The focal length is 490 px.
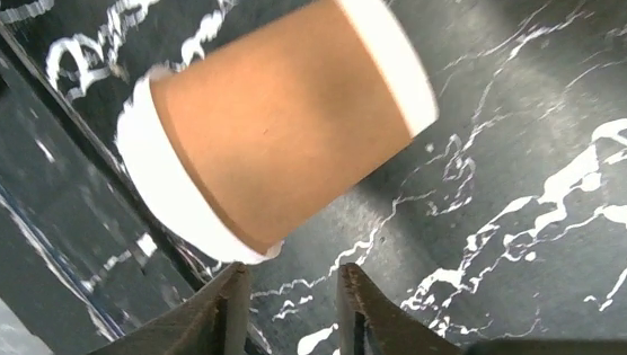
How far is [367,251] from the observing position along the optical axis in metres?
0.25

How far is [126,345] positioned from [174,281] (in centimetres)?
21.1

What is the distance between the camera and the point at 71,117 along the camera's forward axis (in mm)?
274

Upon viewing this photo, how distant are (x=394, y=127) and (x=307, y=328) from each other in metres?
0.14

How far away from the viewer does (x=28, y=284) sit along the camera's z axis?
304mm

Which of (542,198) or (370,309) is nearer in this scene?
(370,309)

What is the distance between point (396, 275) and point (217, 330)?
16.2 cm

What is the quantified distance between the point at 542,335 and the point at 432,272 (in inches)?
2.53

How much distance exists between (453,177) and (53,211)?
23.0 cm

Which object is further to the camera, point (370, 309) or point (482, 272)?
point (482, 272)

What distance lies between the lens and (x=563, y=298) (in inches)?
9.22

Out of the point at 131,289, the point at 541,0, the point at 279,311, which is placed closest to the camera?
the point at 541,0

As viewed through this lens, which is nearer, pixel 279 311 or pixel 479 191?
pixel 479 191

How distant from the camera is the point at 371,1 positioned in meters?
0.19

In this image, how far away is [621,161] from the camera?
0.22m

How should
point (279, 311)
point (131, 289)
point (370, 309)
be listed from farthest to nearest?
point (131, 289) → point (279, 311) → point (370, 309)

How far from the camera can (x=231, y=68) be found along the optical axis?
17.4cm

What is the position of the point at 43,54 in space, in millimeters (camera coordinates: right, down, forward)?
(-145, -66, 267)

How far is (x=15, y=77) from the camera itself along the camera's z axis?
27.5 cm

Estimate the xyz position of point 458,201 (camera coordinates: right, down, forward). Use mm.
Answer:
(70, 12, 236)

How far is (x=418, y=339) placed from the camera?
0.08m

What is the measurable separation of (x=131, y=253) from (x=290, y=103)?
16.8cm

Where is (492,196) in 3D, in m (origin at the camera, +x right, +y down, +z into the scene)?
(0.085, 0.009, 0.232)
